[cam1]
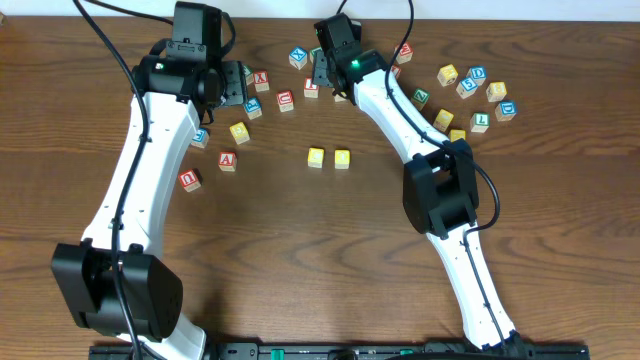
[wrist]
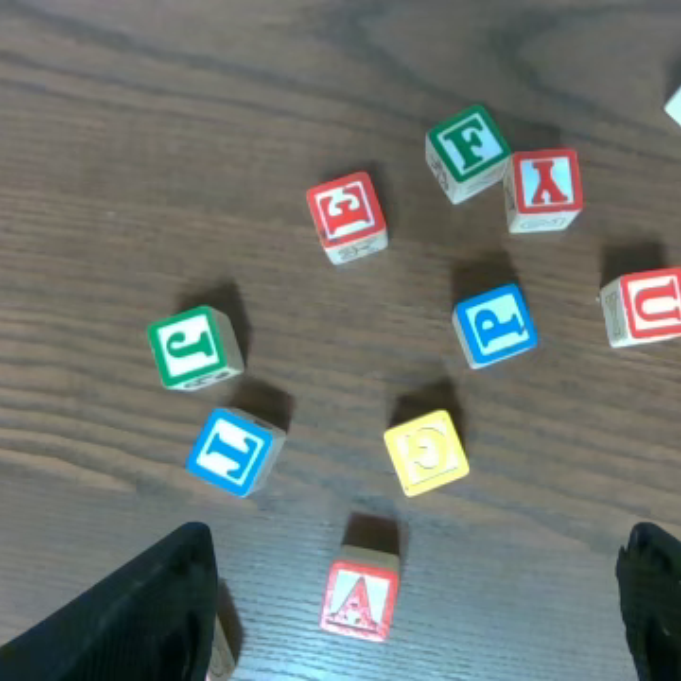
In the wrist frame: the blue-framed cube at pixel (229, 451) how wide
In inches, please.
1.3 inches
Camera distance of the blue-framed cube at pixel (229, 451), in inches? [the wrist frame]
10.5 inches
